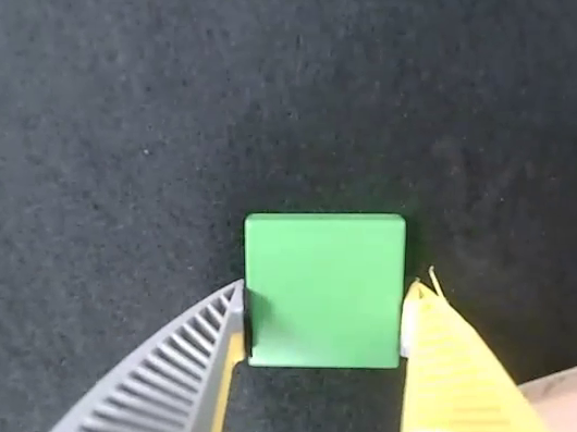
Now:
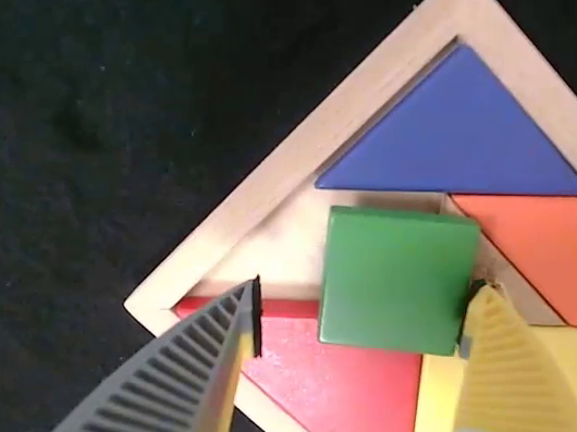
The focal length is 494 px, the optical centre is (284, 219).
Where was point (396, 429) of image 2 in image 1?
out of view
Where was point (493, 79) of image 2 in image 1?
out of view
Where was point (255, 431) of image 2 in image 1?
out of view
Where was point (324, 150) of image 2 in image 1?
out of view
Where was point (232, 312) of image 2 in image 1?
on the gripper
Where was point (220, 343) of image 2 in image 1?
on the gripper
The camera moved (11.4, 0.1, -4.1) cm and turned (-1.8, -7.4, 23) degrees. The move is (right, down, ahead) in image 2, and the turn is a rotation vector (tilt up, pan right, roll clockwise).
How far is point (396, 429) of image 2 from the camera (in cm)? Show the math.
Match in image 1: out of view, so can't triangulate
Depth ≈ 14.4 cm
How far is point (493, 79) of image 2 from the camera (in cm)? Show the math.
Match in image 1: out of view, so can't triangulate
Depth ≈ 10.9 cm
